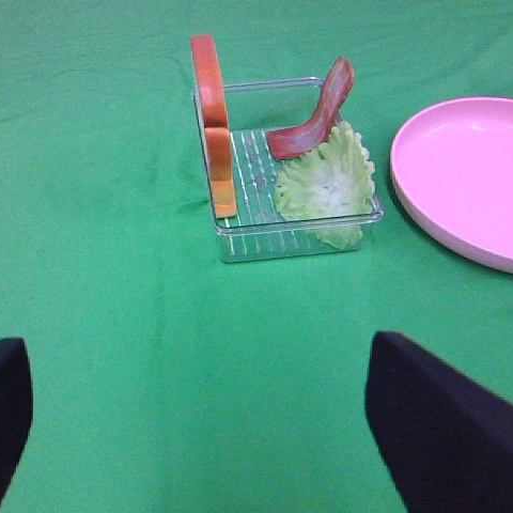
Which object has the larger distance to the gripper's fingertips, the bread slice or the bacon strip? The bacon strip.
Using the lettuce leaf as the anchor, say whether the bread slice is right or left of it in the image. Left.
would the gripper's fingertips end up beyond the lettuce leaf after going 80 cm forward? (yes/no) Yes.
